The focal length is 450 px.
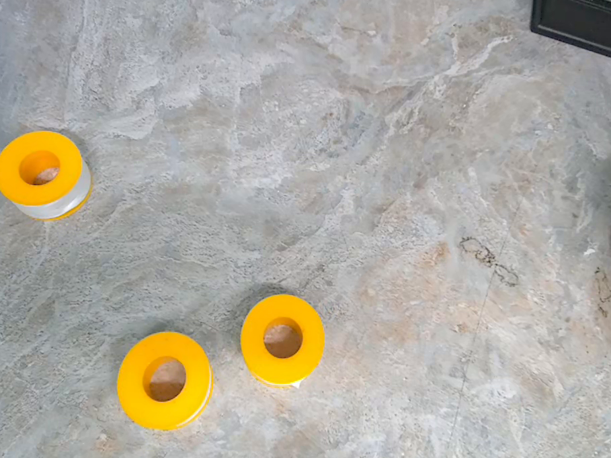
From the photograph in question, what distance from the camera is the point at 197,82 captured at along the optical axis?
42.5cm

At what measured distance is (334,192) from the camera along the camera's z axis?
39.0 cm

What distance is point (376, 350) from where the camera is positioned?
0.340 m

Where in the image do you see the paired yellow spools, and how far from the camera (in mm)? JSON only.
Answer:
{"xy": [165, 381], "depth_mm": 321}

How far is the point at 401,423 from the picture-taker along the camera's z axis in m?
0.320

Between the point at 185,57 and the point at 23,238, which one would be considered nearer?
the point at 23,238

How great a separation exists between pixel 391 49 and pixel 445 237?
19.3cm

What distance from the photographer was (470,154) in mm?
413

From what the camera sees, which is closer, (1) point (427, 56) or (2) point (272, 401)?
(2) point (272, 401)

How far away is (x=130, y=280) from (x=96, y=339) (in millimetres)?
46

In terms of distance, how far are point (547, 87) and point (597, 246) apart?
163 mm

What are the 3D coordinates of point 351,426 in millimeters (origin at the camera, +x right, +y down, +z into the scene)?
(35, 135, 318)

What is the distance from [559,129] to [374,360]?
0.936ft

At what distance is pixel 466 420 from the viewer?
32.2 centimetres

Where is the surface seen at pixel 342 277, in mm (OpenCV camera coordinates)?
(31, 38, 361)

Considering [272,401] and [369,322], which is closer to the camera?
[272,401]

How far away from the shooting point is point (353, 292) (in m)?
0.356

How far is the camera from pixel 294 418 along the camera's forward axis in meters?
0.318
